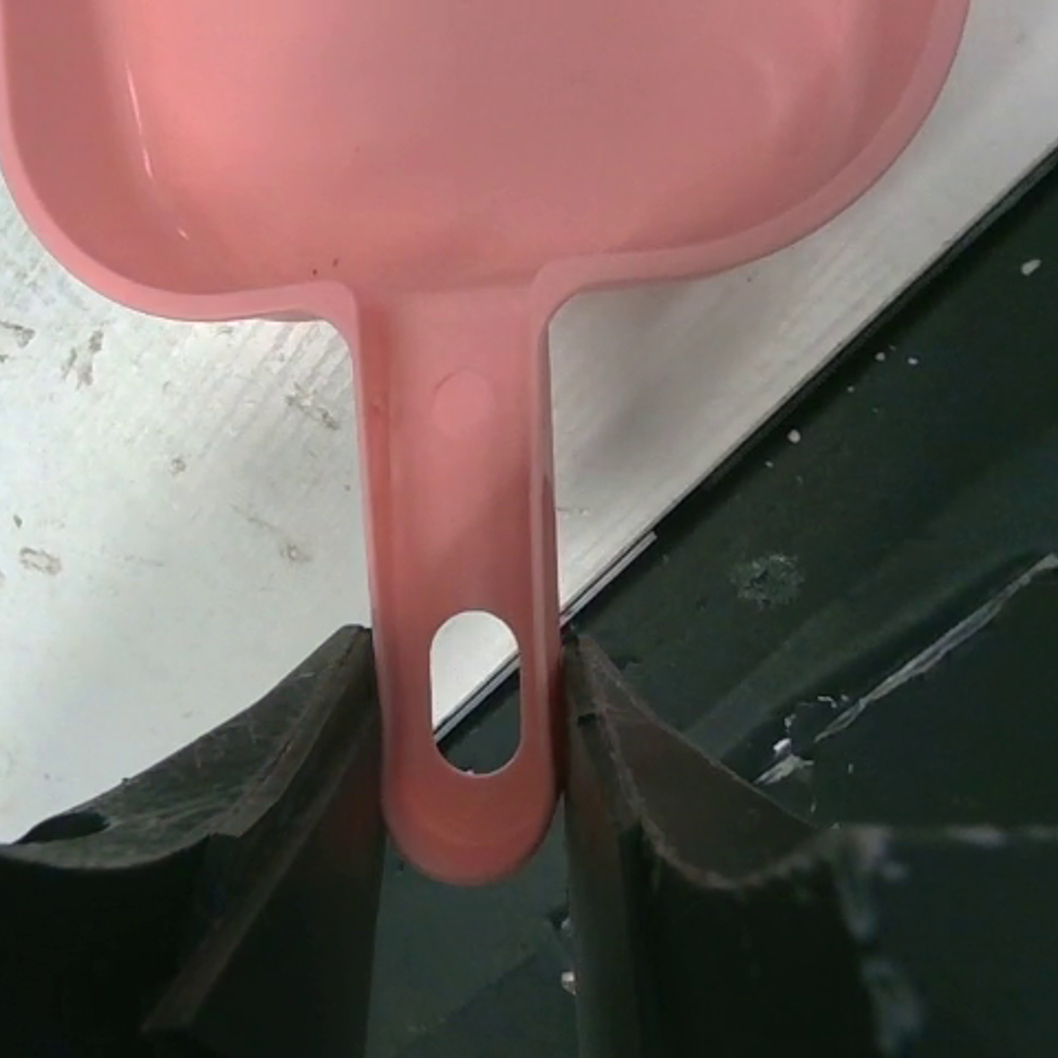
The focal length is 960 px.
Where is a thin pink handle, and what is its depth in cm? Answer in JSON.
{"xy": [448, 347], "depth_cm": 13.2}
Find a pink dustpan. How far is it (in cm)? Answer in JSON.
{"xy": [389, 166], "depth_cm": 16.2}
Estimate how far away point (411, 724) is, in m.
0.10
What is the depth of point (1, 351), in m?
0.23
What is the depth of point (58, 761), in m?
0.28
